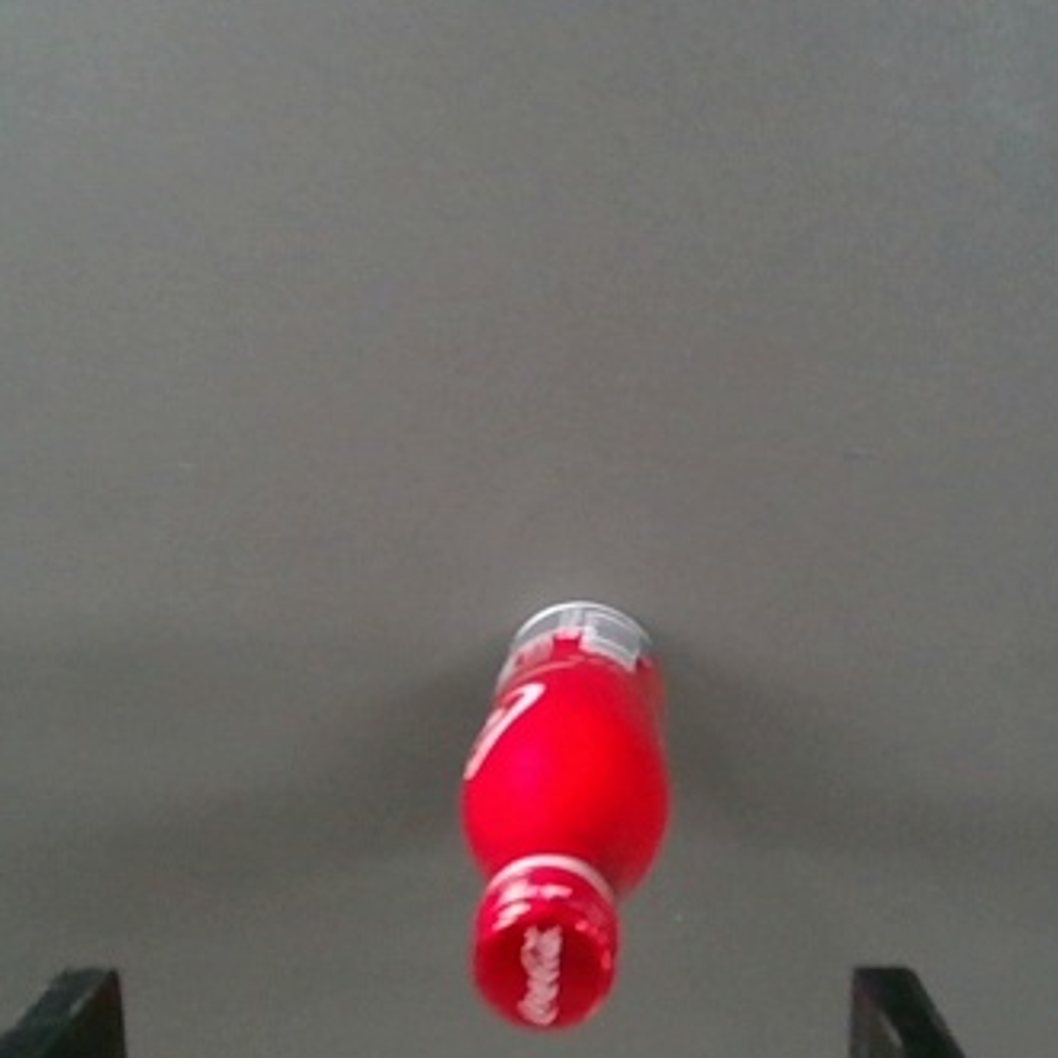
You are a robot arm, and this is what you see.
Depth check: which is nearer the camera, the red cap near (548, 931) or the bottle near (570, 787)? red cap
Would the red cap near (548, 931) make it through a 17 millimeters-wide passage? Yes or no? no
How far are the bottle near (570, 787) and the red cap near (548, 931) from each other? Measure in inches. 1.8
